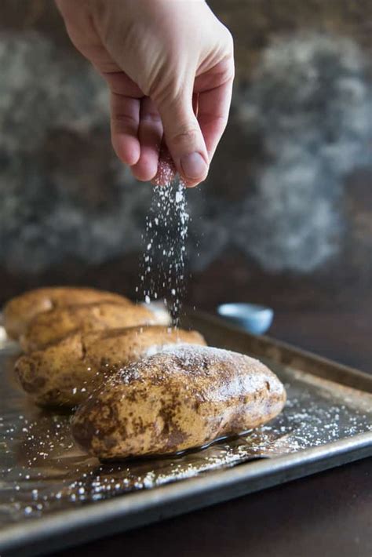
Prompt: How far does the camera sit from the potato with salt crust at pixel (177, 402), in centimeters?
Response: Maybe 59.4 cm.

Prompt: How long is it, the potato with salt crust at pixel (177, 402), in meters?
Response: Best guess, 0.120 m.

